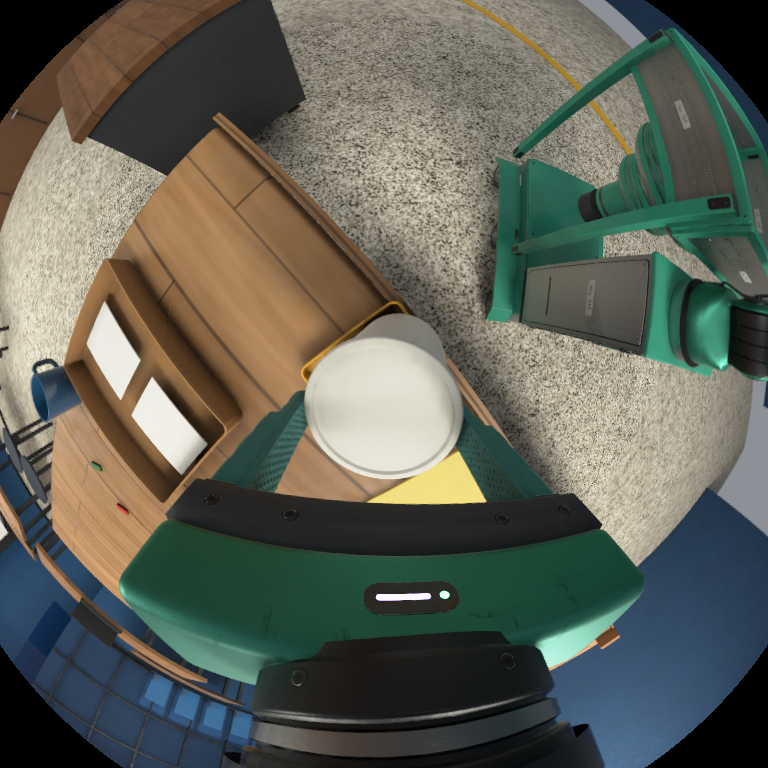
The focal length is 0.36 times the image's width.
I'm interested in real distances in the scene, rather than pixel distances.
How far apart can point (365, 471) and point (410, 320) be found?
0.444 feet

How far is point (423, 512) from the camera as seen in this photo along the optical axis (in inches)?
2.82

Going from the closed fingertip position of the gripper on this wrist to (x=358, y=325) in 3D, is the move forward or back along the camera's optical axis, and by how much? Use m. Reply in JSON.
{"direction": "forward", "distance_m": 0.071}

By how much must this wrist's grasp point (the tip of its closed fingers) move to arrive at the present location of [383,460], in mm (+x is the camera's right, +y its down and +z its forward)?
(2, 33, -16)

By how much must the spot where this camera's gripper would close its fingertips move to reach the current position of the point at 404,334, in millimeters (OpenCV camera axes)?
(17, -54, -19)

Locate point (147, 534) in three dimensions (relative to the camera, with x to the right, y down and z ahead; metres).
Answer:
(-0.519, 0.330, 0.394)

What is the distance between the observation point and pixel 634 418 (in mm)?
1272

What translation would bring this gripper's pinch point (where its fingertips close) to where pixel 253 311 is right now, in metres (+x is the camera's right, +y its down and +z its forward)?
(-0.147, -0.103, 0.082)

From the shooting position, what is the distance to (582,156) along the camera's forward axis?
0.85 metres

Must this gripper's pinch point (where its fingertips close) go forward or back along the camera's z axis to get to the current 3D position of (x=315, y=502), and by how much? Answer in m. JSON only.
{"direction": "back", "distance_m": 0.136}

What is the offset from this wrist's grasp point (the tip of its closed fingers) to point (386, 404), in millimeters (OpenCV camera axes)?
(4, -8, -33)

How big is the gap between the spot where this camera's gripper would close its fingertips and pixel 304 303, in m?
0.16

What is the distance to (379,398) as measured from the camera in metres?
0.17

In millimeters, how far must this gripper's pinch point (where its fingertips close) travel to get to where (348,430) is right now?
32

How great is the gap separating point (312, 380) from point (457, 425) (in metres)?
0.10

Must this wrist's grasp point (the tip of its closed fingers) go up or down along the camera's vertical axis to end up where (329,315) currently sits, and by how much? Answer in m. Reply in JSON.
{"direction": "up", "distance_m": 0.095}

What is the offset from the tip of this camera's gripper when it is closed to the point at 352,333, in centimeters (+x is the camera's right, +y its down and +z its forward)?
(-3.1, -7.5, 9.0)

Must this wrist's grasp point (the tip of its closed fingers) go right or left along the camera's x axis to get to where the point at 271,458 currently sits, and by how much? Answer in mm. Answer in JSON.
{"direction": "left", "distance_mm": 48}

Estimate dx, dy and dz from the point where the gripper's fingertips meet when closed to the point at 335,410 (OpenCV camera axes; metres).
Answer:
(-0.029, -0.003, -0.026)

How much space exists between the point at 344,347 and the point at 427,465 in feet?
0.32
